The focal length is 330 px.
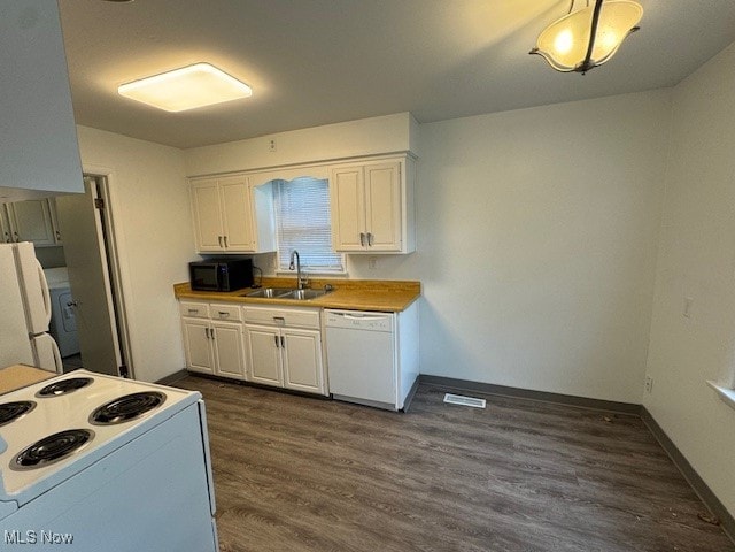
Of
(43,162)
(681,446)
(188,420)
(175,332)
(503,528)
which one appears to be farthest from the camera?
(175,332)

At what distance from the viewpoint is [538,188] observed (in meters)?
2.67

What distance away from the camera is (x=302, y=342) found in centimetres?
297

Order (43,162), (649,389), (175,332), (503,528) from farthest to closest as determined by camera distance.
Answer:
1. (175,332)
2. (649,389)
3. (503,528)
4. (43,162)

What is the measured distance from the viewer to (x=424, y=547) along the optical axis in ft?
5.23

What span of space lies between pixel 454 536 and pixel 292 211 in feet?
9.96

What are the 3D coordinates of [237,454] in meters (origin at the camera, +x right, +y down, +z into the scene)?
(-0.92, 1.26, 2.30)

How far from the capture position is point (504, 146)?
2729mm

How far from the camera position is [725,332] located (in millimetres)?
1734

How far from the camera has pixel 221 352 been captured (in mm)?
3350

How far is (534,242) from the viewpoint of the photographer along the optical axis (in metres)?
2.73

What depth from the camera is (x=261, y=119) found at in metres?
2.70

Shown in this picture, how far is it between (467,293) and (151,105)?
9.40 feet

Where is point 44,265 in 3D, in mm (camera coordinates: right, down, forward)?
(-4352, -147, 4391)

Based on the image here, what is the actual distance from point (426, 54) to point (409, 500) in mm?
2492

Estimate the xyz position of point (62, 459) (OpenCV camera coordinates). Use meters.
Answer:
(-0.85, 0.51, 0.90)

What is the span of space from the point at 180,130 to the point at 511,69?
2.71 metres

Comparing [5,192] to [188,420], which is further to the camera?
[188,420]

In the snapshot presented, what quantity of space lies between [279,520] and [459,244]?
2.40 m

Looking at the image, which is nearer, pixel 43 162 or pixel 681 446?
pixel 43 162

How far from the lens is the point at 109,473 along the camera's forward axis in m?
0.98

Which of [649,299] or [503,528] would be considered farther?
[649,299]

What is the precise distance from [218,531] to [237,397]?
148cm
